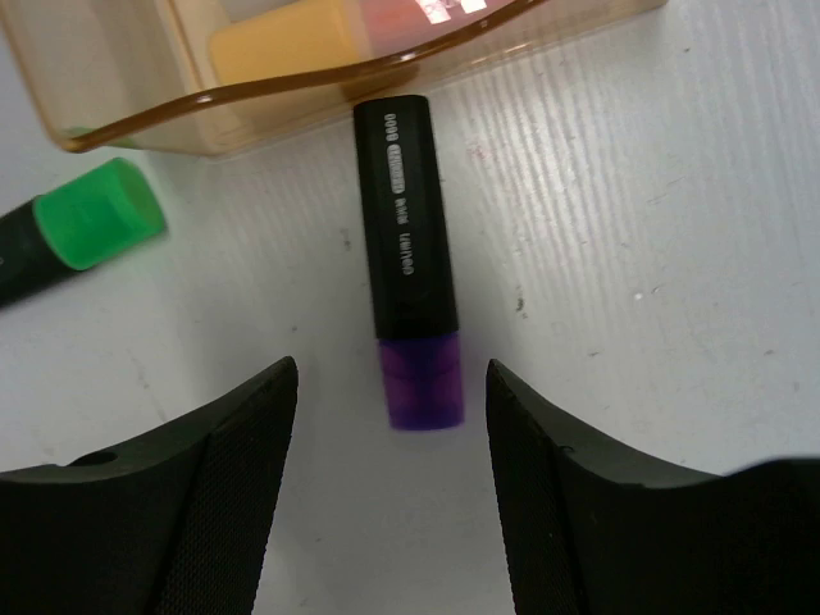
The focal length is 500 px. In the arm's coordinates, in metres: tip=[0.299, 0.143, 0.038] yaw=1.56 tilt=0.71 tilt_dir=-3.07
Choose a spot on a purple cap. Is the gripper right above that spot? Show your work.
Purple cap: at (419, 368)
Where the gripper would land: (393, 360)
Gap right in the picture ≈ 0.008 m
Gap up in the picture ≈ -0.002 m
Picture right, in the arm's axes = (cos(yaw), sin(yaw)) = (cos(1.56), sin(1.56)) = (0.011, 1.000)
Picture up, in the arm's axes = (-sin(yaw), cos(yaw)) = (-1.000, 0.011)
Move = gap right × picture right + gap up × picture up = 0.008 × (0.011, 1.000) + (-0.002) × (-1.000, 0.011) = (0.002, 0.008) m
Goal = tip + move = (0.299, 0.143) + (0.002, 0.008) = (0.301, 0.151) m
Distance to move = √(0.002² + 0.008²) = 0.008 m
Lined up (within 0.02 m)? 0.008 < 0.02, so yes
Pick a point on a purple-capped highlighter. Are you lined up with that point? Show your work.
Purple-capped highlighter: at (402, 205)
Where the gripper would land: (393, 360)
Gap right in the picture ≈ 0.002 m
Gap up in the picture ≈ 0.049 m
Picture right, in the arm's axes = (cos(yaw), sin(yaw)) = (cos(1.56), sin(1.56)) = (0.011, 1.000)
Picture up, in the arm's axes = (-sin(yaw), cos(yaw)) = (-1.000, 0.011)
Move = gap right × picture right + gap up × picture up = 0.002 × (0.011, 1.000) + 0.049 × (-1.000, 0.011) = (-0.049, 0.003) m
Goal = tip + move = (0.299, 0.143) + (-0.049, 0.003) = (0.250, 0.146) m
Distance to move = √((-0.049)² + 0.003²) = 0.049 m
Lined up (within 0.02 m)? 0.049 ≥ 0.02, so no
